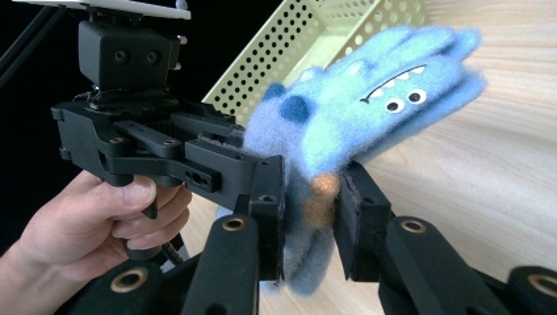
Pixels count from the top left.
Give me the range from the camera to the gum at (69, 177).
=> gum not visible
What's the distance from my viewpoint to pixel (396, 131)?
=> around 9.0 centimeters
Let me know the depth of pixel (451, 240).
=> around 19.6 centimeters
